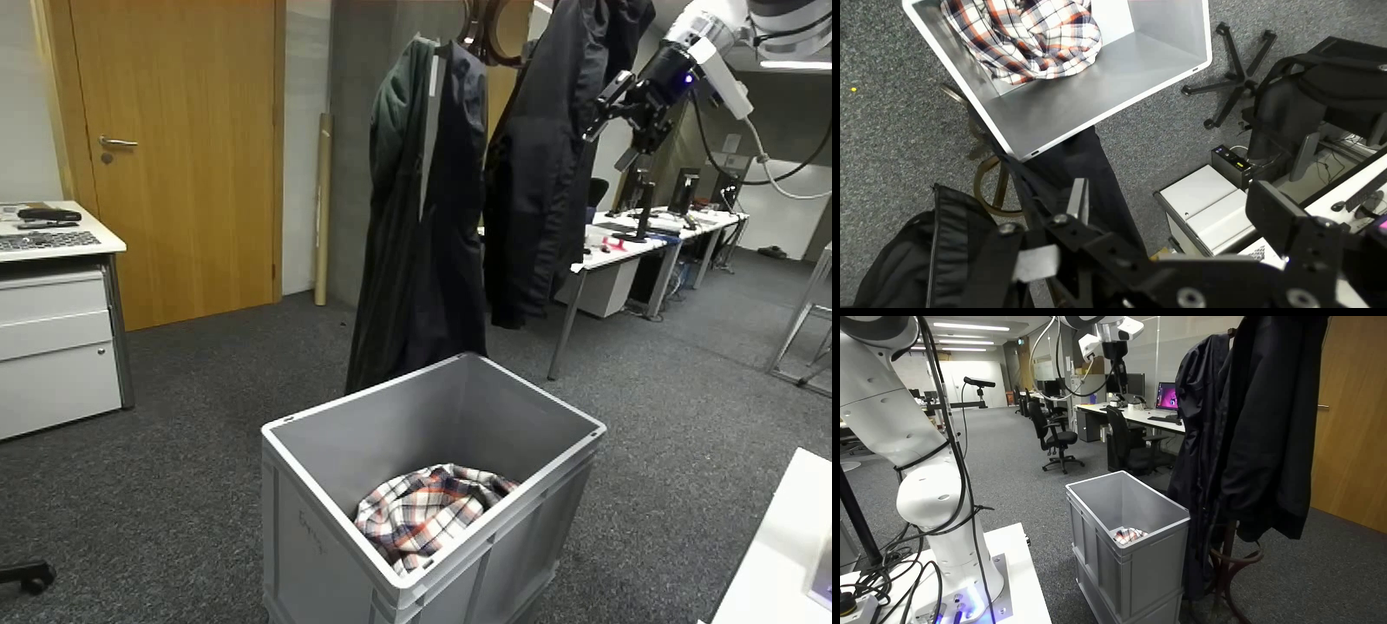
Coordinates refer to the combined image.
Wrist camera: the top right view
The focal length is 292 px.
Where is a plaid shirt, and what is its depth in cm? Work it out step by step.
Location: (1049, 38)
Edges: (963, 42), (1102, 42)
Apparent span = 1102 - 963 = 139 px
Real span: about 41.6 cm
Depth = focal length * real span / apparent span = 292 * 41.6 / 139 = 87.4 cm
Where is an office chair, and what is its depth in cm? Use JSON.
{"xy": [1293, 99], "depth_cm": 138.3}
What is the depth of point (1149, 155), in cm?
195.3
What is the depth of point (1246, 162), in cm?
202.7
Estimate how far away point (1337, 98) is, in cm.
109.2
